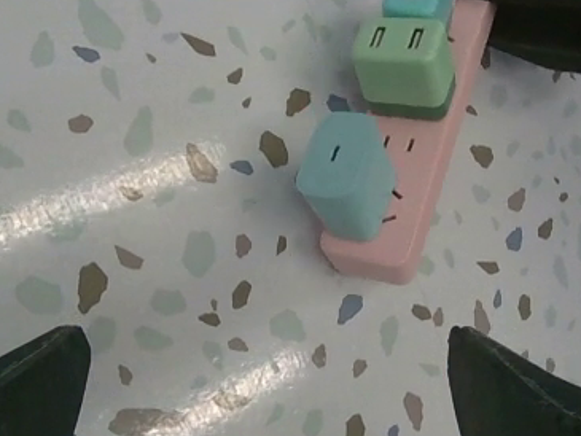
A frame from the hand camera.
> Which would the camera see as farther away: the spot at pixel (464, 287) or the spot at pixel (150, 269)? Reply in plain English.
I'd go with the spot at pixel (464, 287).
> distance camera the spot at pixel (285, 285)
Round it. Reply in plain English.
12 inches from the camera.
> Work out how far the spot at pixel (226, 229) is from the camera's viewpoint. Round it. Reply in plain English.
That's 11 inches.
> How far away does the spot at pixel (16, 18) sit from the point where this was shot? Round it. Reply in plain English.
It's about 10 inches away.
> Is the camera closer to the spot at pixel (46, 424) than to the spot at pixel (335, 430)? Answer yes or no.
yes
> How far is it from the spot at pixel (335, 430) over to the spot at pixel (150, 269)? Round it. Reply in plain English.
approx 5 inches
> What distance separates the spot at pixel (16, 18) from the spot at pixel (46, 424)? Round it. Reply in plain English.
The distance is about 8 inches.
